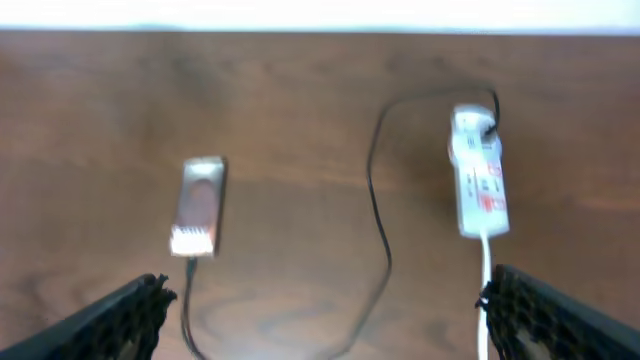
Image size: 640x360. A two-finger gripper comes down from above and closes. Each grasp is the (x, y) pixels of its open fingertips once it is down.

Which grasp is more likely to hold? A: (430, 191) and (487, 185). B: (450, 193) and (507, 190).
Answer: B

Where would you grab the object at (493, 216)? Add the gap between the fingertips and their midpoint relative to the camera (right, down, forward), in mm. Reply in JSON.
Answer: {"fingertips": [[450, 205], [509, 199]], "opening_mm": 88, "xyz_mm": [248, 37, 493]}

